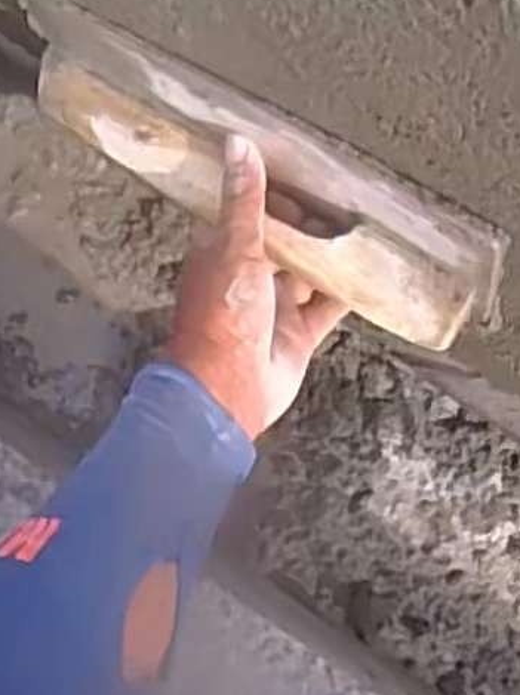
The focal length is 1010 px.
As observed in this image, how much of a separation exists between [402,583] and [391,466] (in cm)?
10.1

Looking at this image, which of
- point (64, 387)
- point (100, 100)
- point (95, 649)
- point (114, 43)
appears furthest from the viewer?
point (64, 387)

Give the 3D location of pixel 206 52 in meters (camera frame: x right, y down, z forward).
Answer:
(-0.025, -0.138, 0.477)

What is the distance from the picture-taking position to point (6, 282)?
83.7 centimetres

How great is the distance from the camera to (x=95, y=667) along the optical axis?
384 millimetres

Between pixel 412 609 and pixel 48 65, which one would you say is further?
pixel 412 609

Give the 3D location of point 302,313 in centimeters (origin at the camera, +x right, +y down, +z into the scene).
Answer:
(2.4, -1.9, 57.4)

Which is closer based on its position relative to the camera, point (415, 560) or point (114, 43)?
point (114, 43)

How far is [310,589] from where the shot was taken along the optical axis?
85.0 centimetres

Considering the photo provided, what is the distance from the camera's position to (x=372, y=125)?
17.14 inches

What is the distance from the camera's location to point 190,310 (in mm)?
507

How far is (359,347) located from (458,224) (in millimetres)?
405

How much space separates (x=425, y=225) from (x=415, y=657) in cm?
50.4

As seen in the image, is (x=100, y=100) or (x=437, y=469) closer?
(x=100, y=100)

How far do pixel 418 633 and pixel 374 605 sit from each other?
0.047m

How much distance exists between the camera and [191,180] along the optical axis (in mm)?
558

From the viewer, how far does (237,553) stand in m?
0.845

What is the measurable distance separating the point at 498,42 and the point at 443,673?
0.675 m

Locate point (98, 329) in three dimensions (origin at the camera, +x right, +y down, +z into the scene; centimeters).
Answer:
(-13.5, -1.5, 84.1)

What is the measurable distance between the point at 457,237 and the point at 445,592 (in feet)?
1.602

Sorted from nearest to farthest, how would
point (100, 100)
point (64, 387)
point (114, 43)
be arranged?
point (114, 43)
point (100, 100)
point (64, 387)

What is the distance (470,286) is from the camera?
51.2cm

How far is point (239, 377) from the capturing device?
497mm
